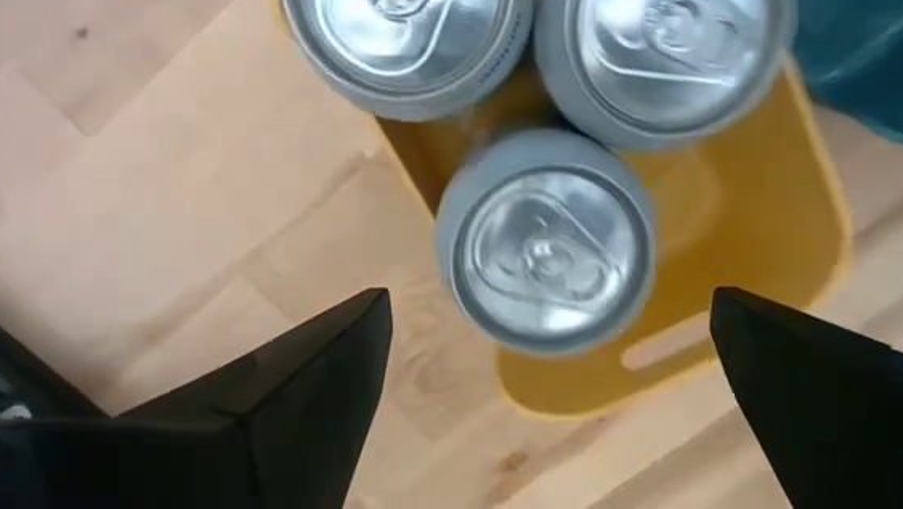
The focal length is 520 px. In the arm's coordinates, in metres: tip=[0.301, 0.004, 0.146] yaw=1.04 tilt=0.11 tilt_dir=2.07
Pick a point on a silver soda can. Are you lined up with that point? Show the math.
Silver soda can: at (544, 219)
Going straight down, the gripper lands at: (539, 267)
Error right in the image: about 0.002 m
Error up in the image: about 0.013 m
Image right, in the arm's axes = (cos(yaw), sin(yaw)) = (cos(1.04), sin(1.04)) = (0.506, 0.862)
Image up, in the arm's axes = (-sin(yaw), cos(yaw)) = (-0.862, 0.506)
Move = error right * image right + error up * image up = 0.002 * (0.506, 0.862) + 0.013 * (-0.862, 0.506) = (-0.010, 0.008) m
Target = tip + move = (0.301, 0.004) + (-0.010, 0.008) = (0.291, 0.012) m
Distance to move = sqrt((-0.010)^2 + 0.008^2) = 0.013 m
Lined up (within 0.02 m)? 0.013 < 0.02, so yes
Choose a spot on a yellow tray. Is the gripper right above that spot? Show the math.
Yellow tray: at (745, 188)
Going straight down, the gripper lands at: (539, 267)
Error right in the image: about 0.104 m
Error up in the image: about 0.003 m
Image right, in the arm's axes = (cos(yaw), sin(yaw)) = (cos(1.04), sin(1.04)) = (0.506, 0.862)
Image up, in the arm's axes = (-sin(yaw), cos(yaw)) = (-0.862, 0.506)
Move = error right * image right + error up * image up = 0.104 * (0.506, 0.862) + 0.003 * (-0.862, 0.506) = (0.050, 0.091) m
Target = tip + move = (0.301, 0.004) + (0.050, 0.091) = (0.351, 0.095) m
Distance to move = sqrt(0.050^2 + 0.091^2) = 0.104 m
Lined up (within 0.02 m)? 0.104 >= 0.02, so no
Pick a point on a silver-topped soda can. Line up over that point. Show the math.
Silver-topped soda can: at (409, 0)
Going straight down, the gripper lands at: (539, 267)
Error right in the image: about -0.031 m
Error up in the image: about 0.066 m
Image right, in the arm's axes = (cos(yaw), sin(yaw)) = (cos(1.04), sin(1.04)) = (0.506, 0.862)
Image up, in the arm's axes = (-sin(yaw), cos(yaw)) = (-0.862, 0.506)
Move = error right * image right + error up * image up = -0.031 * (0.506, 0.862) + 0.066 * (-0.862, 0.506) = (-0.073, 0.007) m
Target = tip + move = (0.301, 0.004) + (-0.073, 0.007) = (0.228, 0.011) m
Distance to move = sqrt((-0.073)^2 + 0.007^2) = 0.073 m
Lined up before the move (within 0.02 m)? 0.073 >= 0.02, so no
